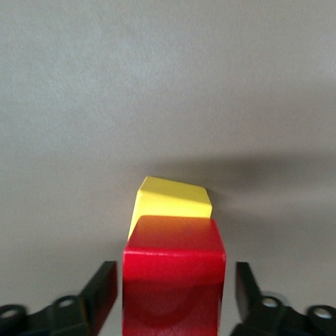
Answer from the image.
> Estimate how far the yellow block at [172, 201] sits to the left or right of the gripper tips. I need it in mm.
Left 3 millimetres
> To point directly at the yellow block at [172, 201], which way does the arm need to shift in the wrist camera view, upward or downward?
Up
> Distance of the red block at [174, 270] from the lens? I need it in mm.
Around 130 millimetres
